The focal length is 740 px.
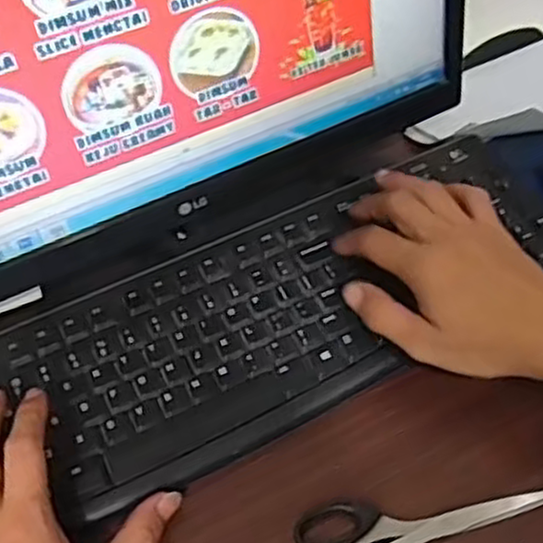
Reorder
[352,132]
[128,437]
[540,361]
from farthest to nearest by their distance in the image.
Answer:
[352,132] > [128,437] > [540,361]

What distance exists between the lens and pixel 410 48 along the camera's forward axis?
504mm

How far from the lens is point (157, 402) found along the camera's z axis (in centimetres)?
46.4

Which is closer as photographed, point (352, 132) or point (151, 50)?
point (151, 50)

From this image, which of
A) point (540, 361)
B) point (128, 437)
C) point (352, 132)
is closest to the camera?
point (540, 361)

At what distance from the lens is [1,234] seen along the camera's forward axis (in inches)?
17.46

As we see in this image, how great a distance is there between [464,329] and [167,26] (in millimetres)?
241

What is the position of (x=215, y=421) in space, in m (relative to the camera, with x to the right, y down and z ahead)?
(-0.034, 0.093, 0.458)

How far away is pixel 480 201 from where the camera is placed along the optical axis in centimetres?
46.9

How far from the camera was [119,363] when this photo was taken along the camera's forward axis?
19.01 inches

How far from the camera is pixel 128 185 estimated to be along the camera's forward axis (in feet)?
1.536

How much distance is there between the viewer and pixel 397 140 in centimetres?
64.8

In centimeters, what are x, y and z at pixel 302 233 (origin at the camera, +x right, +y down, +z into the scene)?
(2.3, -2.8, 53.8)

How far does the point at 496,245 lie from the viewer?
0.445 meters

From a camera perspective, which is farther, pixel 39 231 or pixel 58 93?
pixel 39 231

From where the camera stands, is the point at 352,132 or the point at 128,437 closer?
the point at 128,437

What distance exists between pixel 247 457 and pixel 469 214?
0.207 metres

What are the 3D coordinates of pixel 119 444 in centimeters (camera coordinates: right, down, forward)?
(-9.2, 10.5, 44.9)

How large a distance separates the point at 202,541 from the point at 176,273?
7.30 inches

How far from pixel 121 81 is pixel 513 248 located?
25.3 centimetres

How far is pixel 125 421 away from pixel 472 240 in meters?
0.241

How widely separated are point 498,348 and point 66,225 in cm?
27.1

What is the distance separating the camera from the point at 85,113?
424 mm
